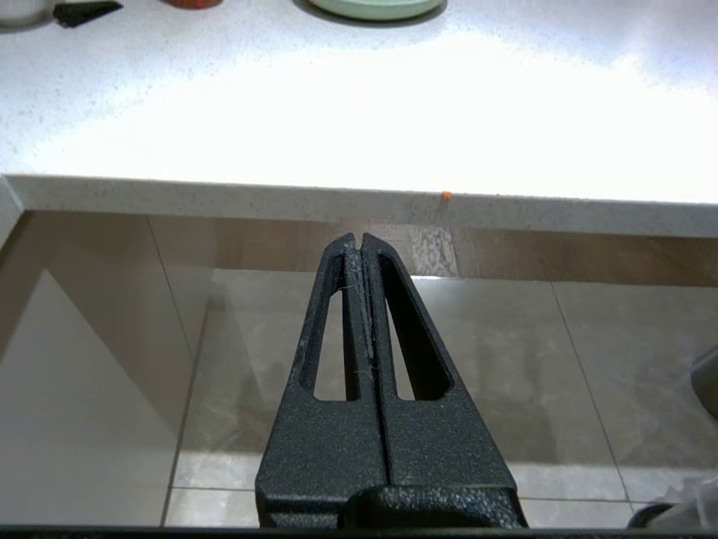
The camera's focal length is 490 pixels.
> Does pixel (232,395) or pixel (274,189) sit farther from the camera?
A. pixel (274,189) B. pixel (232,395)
B. pixel (232,395)
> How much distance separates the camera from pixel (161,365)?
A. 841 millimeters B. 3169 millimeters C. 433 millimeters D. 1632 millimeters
A. 841 millimeters
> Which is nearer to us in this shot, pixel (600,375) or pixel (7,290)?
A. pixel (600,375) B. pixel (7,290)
B. pixel (7,290)
